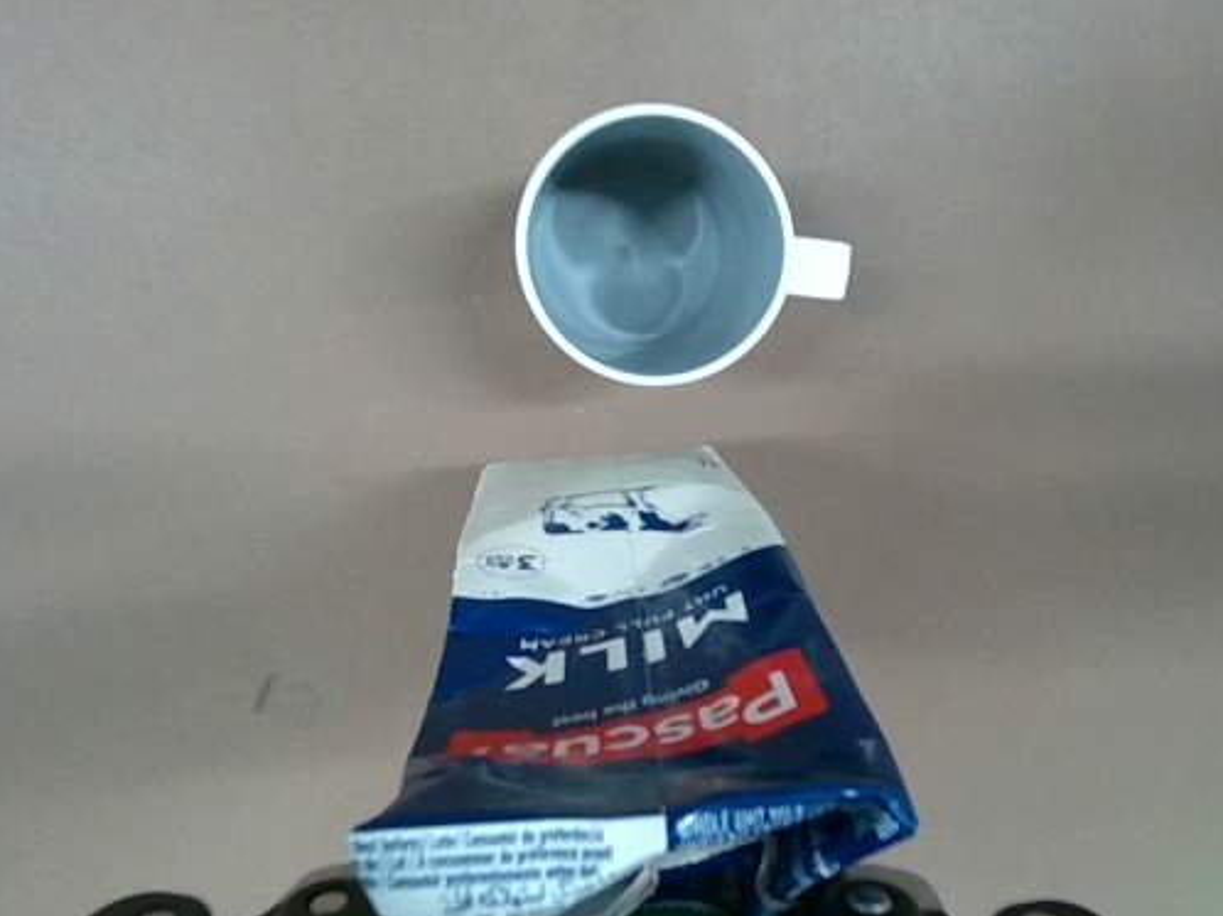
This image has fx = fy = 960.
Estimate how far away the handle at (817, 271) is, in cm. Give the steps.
Actual span ≈ 1.8 cm
Endpoints: (815, 298), (821, 239)
Span in the image = √((821 - 815)² + (298 - 239)²) = 59 px
Depth = focal length · actual span / span in the image = 960 · 1.8 / 59 = 29.3 cm
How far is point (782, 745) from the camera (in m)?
0.126
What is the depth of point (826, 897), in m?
0.120
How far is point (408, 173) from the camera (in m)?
0.352
